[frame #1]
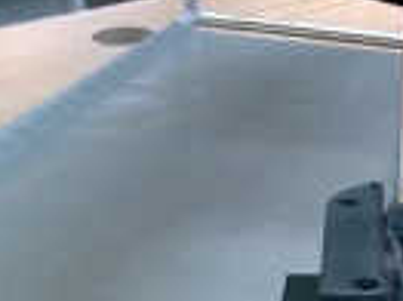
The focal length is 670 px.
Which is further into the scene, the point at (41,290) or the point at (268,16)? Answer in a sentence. Between the point at (41,290) and the point at (268,16), the object deeper in the scene is the point at (268,16).
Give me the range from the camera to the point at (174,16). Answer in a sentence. The point at (174,16) has a depth from the camera of 64.4 cm.
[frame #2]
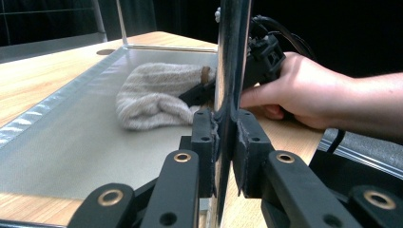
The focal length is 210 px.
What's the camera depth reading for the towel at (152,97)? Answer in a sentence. The estimated depth of the towel at (152,97) from the camera is 26.0 cm.
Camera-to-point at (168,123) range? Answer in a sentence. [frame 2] Relative to the camera, the point at (168,123) sits at a depth of 27.5 cm.
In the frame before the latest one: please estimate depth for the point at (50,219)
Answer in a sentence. The depth of the point at (50,219) is 34.0 cm.
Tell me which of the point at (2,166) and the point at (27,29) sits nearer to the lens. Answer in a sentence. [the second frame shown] Comparing how far the point at (2,166) and the point at (27,29) are from the camera, the nearer is the point at (2,166).
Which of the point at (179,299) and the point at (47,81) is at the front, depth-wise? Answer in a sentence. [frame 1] Between the point at (179,299) and the point at (47,81), the lens is nearest to the point at (179,299).
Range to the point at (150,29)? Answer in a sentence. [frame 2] The depth at the point at (150,29) is 232.5 cm.
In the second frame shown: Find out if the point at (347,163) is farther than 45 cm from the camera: No
